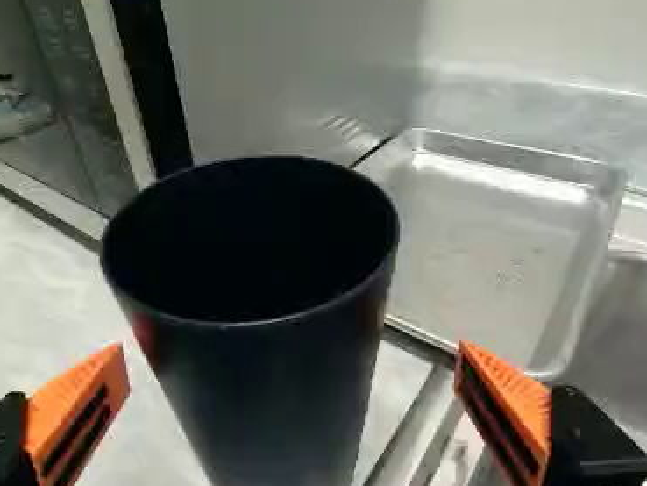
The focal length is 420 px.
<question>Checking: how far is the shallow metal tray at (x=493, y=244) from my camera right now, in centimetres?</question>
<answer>About 39.9 centimetres.</answer>
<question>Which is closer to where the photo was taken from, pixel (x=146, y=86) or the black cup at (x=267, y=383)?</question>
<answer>The black cup at (x=267, y=383).</answer>
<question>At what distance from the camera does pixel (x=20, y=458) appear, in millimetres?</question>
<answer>About 103 millimetres.</answer>
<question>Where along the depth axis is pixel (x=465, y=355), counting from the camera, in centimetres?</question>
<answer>About 17.5 centimetres.</answer>
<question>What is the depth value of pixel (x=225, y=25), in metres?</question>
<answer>About 0.244 metres.</answer>
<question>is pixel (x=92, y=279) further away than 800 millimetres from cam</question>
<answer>No.</answer>
